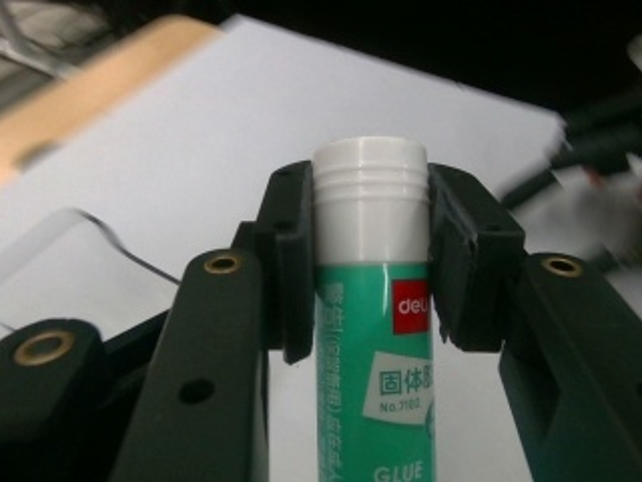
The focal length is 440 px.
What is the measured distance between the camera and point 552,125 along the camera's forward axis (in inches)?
14.80

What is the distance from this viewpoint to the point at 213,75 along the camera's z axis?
1.341 feet

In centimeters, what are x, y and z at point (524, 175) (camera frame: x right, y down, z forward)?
(15.9, -5.1, 33.3)

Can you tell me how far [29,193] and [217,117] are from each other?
0.489 ft

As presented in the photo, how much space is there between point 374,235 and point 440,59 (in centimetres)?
72.7

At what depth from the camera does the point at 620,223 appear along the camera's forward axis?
305 mm

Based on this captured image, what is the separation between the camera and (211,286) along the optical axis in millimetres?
71

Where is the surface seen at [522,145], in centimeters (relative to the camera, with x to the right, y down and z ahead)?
(16.8, -8.0, 35.6)

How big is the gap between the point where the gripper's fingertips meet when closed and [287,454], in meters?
0.150

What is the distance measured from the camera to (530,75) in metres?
0.651

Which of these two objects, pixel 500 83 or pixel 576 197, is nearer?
pixel 576 197

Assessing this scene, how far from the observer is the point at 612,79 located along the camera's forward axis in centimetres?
59.2

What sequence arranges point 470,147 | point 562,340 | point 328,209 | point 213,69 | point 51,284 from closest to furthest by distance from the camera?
1. point 562,340
2. point 328,209
3. point 51,284
4. point 470,147
5. point 213,69

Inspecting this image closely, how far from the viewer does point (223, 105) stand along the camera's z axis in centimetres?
38.0

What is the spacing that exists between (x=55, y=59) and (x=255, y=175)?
1589 mm

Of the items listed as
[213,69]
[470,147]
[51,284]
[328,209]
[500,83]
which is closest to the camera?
[328,209]

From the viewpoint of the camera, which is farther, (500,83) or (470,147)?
(500,83)

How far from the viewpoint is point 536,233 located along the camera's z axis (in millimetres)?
296

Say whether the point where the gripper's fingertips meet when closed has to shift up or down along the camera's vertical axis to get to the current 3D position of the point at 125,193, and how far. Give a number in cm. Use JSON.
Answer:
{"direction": "up", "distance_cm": 2.9}

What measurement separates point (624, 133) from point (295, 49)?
31.3 centimetres

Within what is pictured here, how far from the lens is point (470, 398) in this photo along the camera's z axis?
226 millimetres

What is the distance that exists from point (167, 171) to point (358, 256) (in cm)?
27.3

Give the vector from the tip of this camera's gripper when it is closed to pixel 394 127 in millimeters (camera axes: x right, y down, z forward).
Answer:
(53, -92, 260)

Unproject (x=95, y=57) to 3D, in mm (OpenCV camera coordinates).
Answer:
(-789, -643, 1550)

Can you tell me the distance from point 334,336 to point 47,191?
30.0cm

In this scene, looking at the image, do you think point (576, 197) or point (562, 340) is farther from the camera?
point (576, 197)

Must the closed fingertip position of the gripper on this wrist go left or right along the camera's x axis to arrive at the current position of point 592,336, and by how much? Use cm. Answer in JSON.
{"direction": "right", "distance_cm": 2.8}
